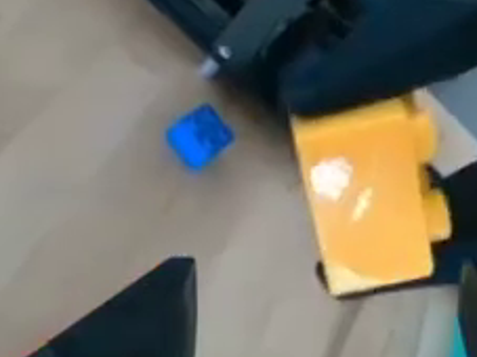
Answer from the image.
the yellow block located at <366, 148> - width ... 0.8 inches.
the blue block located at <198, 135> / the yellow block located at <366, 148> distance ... 13.1 inches.
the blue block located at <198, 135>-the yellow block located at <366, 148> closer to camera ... The yellow block.
